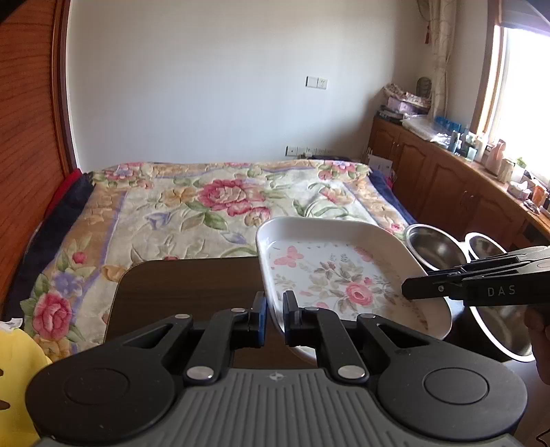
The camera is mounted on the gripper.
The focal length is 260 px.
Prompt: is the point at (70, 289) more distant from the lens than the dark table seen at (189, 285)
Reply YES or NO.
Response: YES

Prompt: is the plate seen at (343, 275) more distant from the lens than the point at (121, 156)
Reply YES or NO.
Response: NO

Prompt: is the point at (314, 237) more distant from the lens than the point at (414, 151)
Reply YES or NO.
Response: NO

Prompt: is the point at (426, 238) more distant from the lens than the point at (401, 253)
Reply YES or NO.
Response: YES

